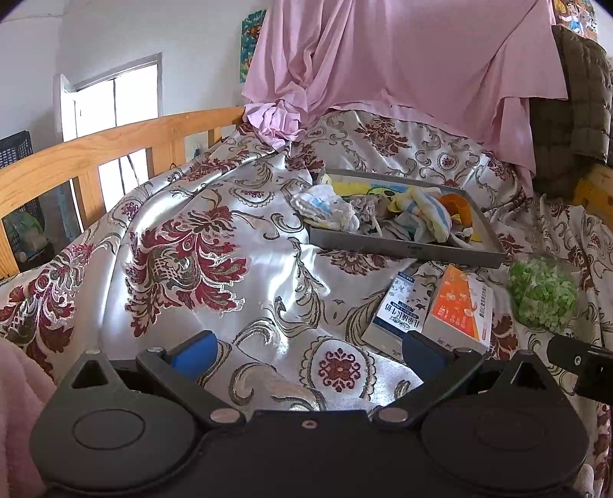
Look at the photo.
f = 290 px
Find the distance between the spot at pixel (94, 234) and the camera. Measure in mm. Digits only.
261
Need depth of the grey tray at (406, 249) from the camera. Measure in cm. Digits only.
43.4
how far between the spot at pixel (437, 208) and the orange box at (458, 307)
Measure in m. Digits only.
0.197
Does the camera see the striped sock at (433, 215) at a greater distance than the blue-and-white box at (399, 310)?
Yes.
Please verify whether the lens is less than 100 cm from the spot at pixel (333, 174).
Yes.
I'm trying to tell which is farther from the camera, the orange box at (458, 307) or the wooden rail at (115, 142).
wooden rail
